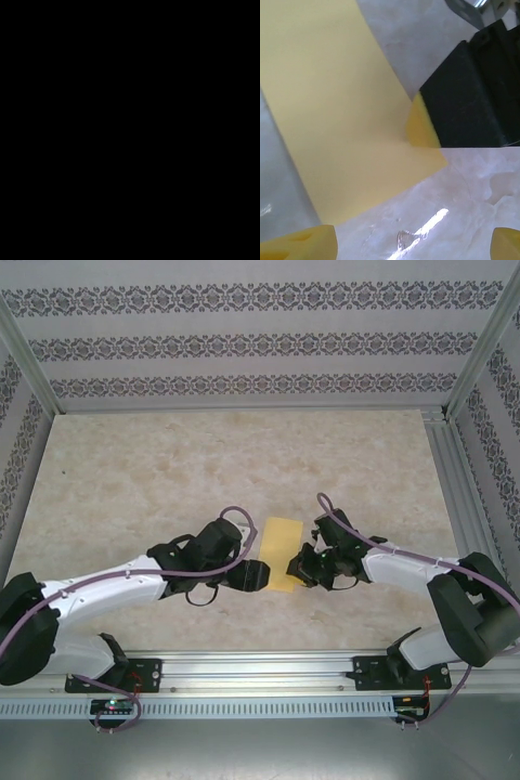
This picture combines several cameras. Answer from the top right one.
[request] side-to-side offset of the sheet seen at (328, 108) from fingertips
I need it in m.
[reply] Left: 0.064 m.
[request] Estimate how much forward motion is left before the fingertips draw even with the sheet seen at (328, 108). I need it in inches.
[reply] Around 4.4 in.
